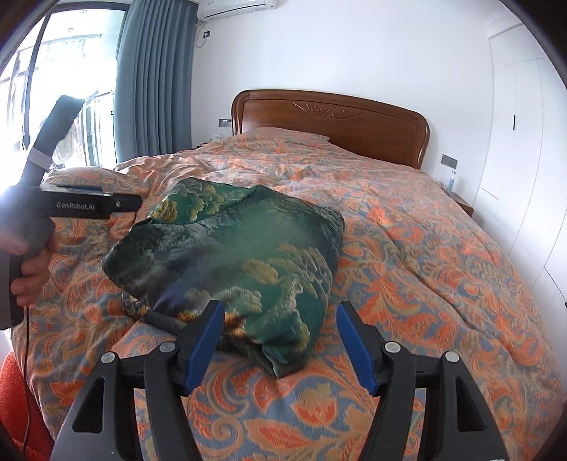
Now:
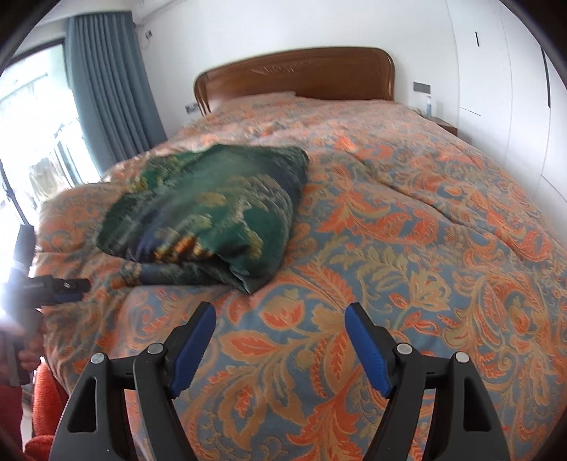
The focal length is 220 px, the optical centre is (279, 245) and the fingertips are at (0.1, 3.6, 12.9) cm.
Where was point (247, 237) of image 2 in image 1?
[298, 331]
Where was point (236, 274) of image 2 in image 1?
[268, 356]
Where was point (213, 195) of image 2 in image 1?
[264, 267]
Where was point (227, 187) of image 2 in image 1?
[279, 260]
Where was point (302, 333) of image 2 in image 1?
[334, 432]
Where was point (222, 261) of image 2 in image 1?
[258, 342]
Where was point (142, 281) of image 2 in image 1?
[147, 320]
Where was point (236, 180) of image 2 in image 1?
[288, 251]
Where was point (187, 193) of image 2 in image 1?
[231, 250]
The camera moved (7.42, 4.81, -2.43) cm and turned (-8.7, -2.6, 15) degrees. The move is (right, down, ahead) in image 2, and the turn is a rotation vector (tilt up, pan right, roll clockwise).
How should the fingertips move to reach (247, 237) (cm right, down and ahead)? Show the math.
Same point in image 1: (298, 331)
Lens distortion: small
Corrected for the turn = (298, 331) rotated by (8.7, 2.6, -15) degrees = (324, 286)
Parallax in x = 324 − 247 = 77 px
Pixels from centre = 324 − 279 = 45 px
Depth = (focal length × move right − pixels from centre × move ahead) ÷ parallax = (220 × 7.42 − 45 × (-2.43)) ÷ 77 = (1632.4 − (-109.35)) ÷ 77 = 1741.75 ÷ 77 = 22.6 cm
Right of the camera = (x − centre x) × depth ÷ focal length = (247 − 279) × 22.6 ÷ 220 = -3.3 cm
Down from the camera = (y − centre y) × depth ÷ focal length = (237 − 245) × 22.6 ÷ 220 = -0.8 cm
Offset = (right, down, depth) − fingertips = (-3.3, -0.8, 22.6) − (0.1, 3.6, 12.9) = (-3.4, -4.4, 9.7) cm
Between the fingers? no
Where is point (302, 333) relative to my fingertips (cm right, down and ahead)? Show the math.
Same point in image 1: (334, 432)
Lens distortion: too large to triangulate
Depth by eye ≈ 18.6 cm
Right of the camera ≈ 2.1 cm
Down from the camera ≈ 8.0 cm
Offset = (right, down, depth) − fingertips = (2.1, 8.0, 18.6) − (0.1, 3.6, 12.9) = (2.0, 4.4, 5.7) cm
Between the fingers? no
